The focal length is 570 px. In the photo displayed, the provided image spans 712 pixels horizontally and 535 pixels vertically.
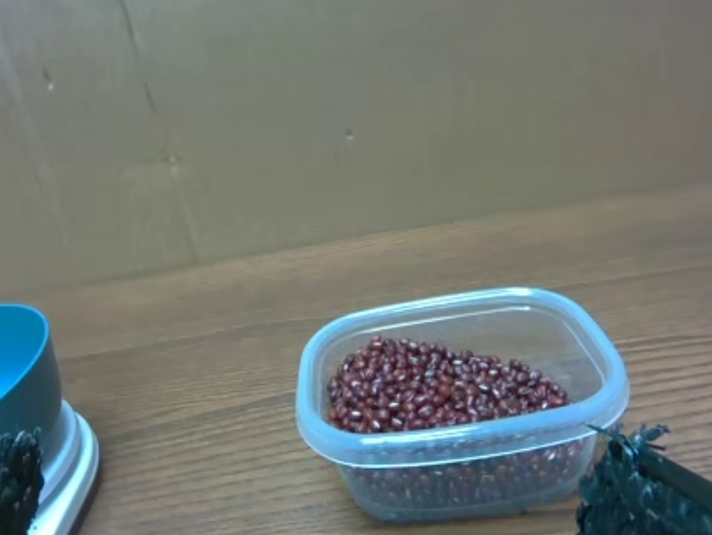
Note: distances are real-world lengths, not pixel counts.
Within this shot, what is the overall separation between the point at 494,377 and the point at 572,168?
378 millimetres

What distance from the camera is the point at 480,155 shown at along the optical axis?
609mm

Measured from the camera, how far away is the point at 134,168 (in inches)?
23.56

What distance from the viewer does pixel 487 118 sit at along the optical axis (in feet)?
1.943

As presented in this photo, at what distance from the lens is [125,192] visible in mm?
609

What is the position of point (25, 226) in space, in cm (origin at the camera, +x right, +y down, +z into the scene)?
(-37.4, -4.7, 62.1)

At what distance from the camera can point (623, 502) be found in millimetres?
91

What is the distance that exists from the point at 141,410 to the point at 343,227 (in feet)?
0.993

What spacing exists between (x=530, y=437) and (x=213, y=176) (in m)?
0.456

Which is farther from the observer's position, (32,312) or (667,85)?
(667,85)

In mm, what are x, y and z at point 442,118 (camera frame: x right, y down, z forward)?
(88, -153, 590)

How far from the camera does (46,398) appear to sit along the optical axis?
31.6 cm

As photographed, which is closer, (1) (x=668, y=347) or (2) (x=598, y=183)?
(1) (x=668, y=347)

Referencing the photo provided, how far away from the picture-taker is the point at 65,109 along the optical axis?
0.569m

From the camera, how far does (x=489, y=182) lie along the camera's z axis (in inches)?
24.47

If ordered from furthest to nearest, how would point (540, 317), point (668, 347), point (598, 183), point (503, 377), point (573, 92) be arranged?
point (598, 183) > point (573, 92) > point (668, 347) > point (540, 317) > point (503, 377)

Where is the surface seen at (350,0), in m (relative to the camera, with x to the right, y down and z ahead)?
(-0.005, -0.254, 0.538)

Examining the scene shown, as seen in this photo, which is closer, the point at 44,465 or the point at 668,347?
the point at 44,465

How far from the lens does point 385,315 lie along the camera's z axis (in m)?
0.349

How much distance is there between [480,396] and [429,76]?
374 millimetres

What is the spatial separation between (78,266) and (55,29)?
0.258 meters

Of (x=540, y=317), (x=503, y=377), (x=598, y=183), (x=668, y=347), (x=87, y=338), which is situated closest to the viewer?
(x=503, y=377)

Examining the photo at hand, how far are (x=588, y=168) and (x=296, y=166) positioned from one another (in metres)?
0.311
